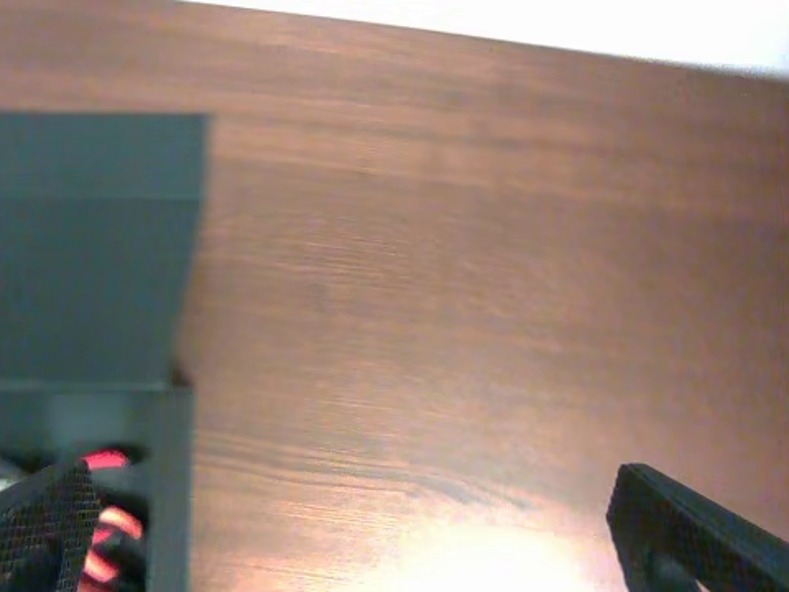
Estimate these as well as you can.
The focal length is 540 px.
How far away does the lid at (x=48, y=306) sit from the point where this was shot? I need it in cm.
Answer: 39.7 cm
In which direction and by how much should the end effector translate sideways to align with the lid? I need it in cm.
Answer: left by 22.9 cm
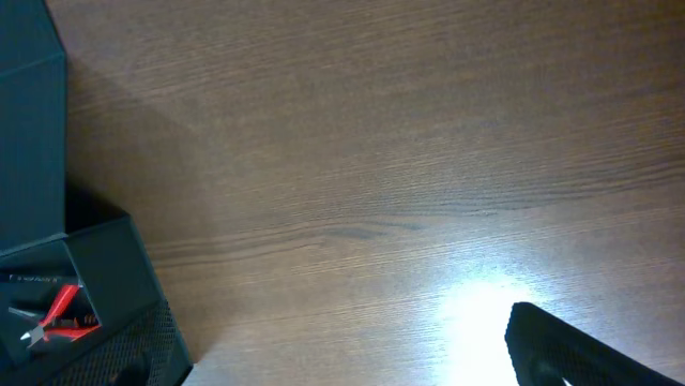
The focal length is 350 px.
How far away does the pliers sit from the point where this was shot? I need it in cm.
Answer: 35.5 cm
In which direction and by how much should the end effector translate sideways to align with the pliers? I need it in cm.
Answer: left by 29.6 cm
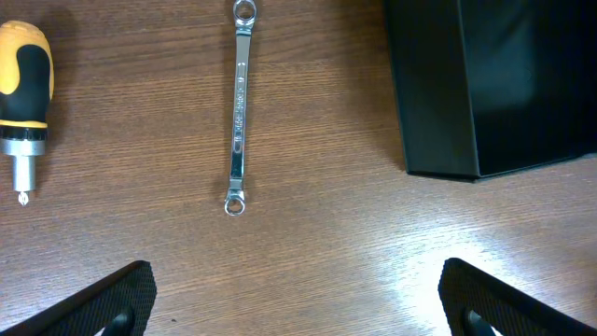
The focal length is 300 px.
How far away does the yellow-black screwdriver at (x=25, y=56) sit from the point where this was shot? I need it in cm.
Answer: 18.8 cm
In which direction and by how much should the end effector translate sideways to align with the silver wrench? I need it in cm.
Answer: left by 5.0 cm
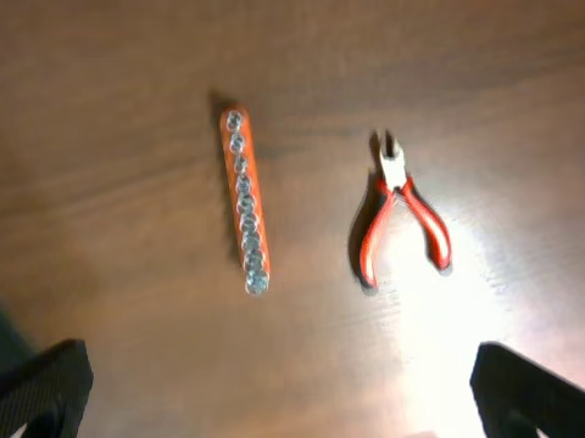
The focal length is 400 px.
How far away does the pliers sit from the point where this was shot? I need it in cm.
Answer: 27.2 cm
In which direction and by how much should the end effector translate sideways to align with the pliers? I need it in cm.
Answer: right by 7.9 cm
